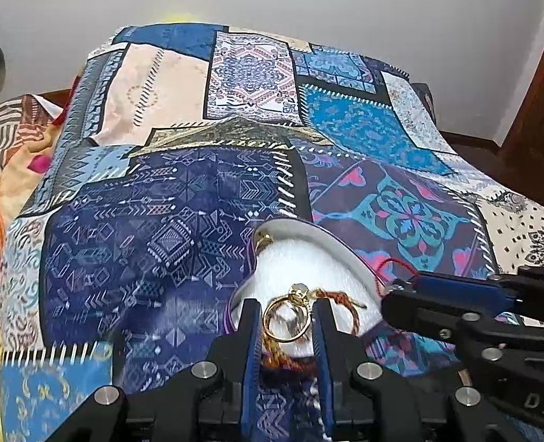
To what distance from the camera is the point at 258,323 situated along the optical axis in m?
0.104

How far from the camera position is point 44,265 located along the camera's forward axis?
194 mm

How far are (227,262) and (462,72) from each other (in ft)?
6.241

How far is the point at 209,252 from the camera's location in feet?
0.707

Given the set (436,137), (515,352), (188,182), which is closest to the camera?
(515,352)

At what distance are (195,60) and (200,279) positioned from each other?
0.506m

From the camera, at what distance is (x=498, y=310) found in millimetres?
124

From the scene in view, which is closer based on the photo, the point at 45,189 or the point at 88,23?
the point at 45,189

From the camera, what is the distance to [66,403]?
13.8 centimetres

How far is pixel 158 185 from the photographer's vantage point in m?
0.238

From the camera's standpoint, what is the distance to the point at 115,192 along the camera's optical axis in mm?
233

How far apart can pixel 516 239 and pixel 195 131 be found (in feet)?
1.408

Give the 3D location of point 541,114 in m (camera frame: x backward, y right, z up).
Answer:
(-1.407, 1.671, 0.686)

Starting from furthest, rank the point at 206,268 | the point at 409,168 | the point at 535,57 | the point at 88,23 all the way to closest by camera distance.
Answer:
1. the point at 535,57
2. the point at 88,23
3. the point at 409,168
4. the point at 206,268

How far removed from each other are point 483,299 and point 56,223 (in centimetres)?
28.6

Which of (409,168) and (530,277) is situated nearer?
(530,277)

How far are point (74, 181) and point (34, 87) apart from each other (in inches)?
55.10

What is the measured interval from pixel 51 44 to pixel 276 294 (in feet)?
4.979

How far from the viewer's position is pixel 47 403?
14.3 cm

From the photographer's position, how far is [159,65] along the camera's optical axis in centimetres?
50.9

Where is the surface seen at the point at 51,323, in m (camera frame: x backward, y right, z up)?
(-0.176, -0.153, -0.069)

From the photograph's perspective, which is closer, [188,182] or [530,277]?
[530,277]

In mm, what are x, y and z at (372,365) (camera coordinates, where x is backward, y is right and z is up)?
(-77, 26, -38)
